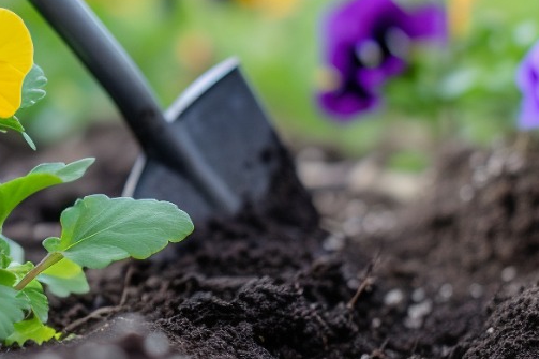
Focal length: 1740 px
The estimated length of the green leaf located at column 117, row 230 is four centimetres.
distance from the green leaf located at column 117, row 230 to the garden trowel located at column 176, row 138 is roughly thirteen centimetres
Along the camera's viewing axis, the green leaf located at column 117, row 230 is fifty centimetres out.
